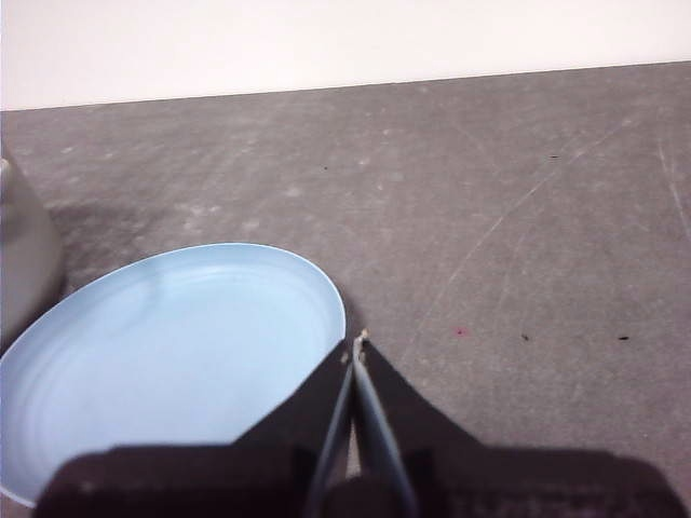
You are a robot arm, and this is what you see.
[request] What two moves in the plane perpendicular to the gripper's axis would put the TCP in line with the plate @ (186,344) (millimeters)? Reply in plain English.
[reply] It's 106 millimeters left and 91 millimeters down in the gripper's frame.
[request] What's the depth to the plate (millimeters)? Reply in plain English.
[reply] Roughly 310 millimeters.
